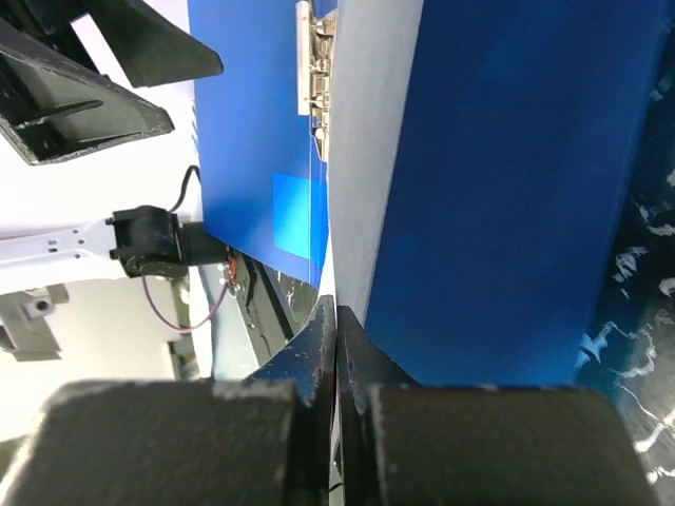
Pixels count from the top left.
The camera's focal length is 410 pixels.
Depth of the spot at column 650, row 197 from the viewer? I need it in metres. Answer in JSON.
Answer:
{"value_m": 0.129}
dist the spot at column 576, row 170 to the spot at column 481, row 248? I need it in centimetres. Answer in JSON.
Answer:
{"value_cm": 5.5}
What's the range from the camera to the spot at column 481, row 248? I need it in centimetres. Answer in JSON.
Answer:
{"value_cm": 19.2}
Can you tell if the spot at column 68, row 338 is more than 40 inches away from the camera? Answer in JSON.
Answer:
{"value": true}
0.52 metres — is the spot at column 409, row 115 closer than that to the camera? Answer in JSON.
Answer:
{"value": true}
